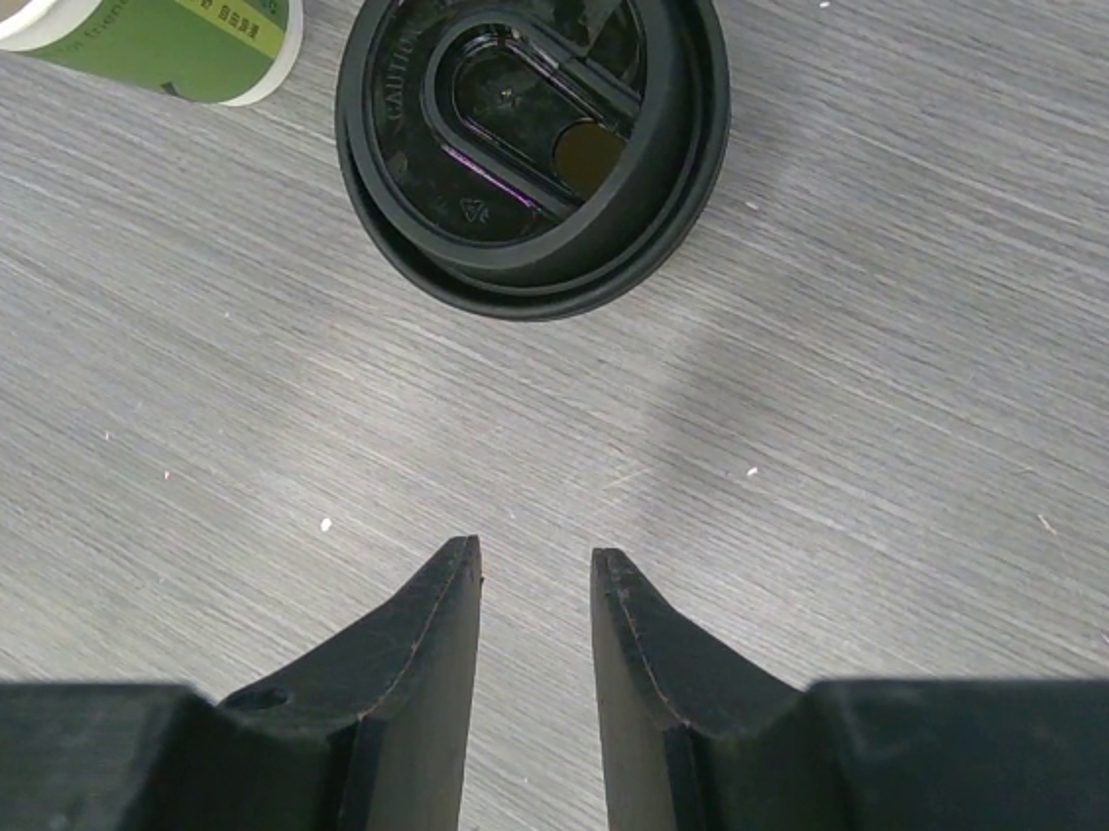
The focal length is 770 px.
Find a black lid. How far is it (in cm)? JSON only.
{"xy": [531, 146], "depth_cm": 15.9}
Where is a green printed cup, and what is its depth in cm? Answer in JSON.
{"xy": [199, 50], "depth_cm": 24.5}
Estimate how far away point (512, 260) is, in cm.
15.7
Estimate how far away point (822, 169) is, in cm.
25.1
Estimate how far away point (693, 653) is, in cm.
9.0
